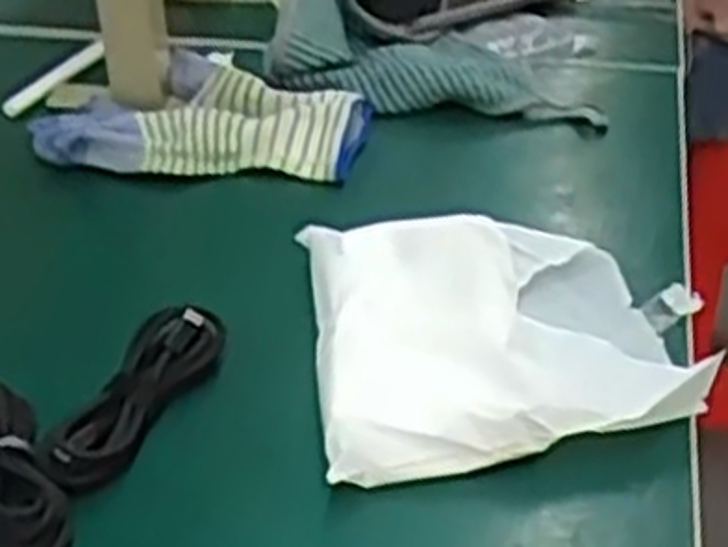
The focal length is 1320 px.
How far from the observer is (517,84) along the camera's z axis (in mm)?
828

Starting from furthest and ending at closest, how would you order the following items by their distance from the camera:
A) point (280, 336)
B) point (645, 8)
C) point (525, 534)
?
point (645, 8) → point (280, 336) → point (525, 534)

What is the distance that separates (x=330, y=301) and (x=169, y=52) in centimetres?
28.2

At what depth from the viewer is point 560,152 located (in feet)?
2.644

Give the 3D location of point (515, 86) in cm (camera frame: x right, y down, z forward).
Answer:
(9.5, -11.6, 82.7)

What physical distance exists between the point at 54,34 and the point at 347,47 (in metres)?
0.193

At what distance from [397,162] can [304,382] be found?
0.223 metres

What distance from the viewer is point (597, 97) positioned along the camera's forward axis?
2.729ft

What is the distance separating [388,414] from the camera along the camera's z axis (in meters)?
0.556

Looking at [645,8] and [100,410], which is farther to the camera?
[645,8]

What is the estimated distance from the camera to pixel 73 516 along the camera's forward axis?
21.39 inches

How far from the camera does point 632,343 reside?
62.8 cm

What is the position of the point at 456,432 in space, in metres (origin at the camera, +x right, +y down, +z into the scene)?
(0.039, 0.066, 0.549)

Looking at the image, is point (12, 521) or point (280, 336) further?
point (280, 336)

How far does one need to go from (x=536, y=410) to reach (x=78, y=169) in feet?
1.144

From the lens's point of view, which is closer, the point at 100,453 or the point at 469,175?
the point at 100,453

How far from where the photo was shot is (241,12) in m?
0.944

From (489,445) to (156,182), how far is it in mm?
303

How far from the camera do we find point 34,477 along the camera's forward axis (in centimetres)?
55.2

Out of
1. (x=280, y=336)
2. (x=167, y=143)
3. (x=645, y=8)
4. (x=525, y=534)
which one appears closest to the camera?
(x=525, y=534)

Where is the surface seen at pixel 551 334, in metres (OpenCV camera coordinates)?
(0.090, 0.029, 0.631)

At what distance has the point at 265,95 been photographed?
79.9cm

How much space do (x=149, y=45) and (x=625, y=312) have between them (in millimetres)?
351
